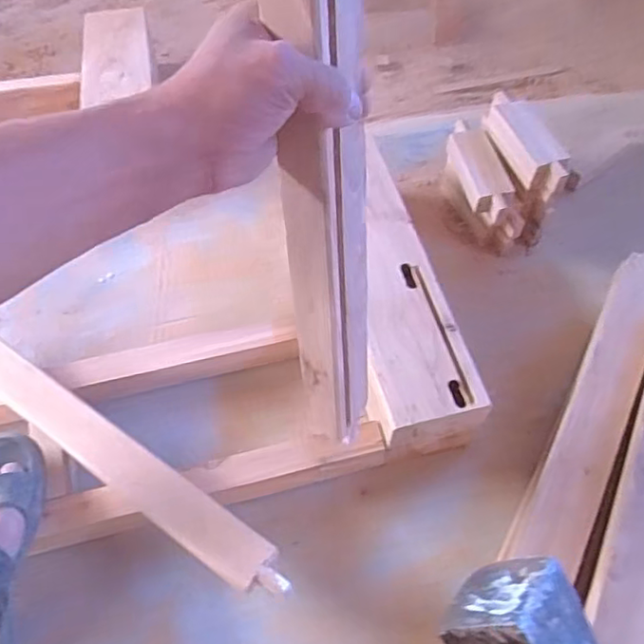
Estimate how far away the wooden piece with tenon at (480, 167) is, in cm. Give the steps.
Opposite edges: (457, 121), (506, 209)
Actual size ≈ 14.8 cm
Size in pixels = √((506 - 457)² + (209 - 121)²) = 101 px
Focal length ≈ 620 px
Depth = focal length · actual size / size in pixels = 620 · 14.8 / 101 = 90.9 cm
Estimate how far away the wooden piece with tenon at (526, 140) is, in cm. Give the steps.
Opposite edges: (492, 99), (562, 188)
Actual size ≈ 16.3 cm
Size in pixels = √((562 - 492)² + (188 - 99)²) = 113 px
Depth = focal length · actual size / size in pixels = 620 · 16.3 / 113 = 89.4 cm
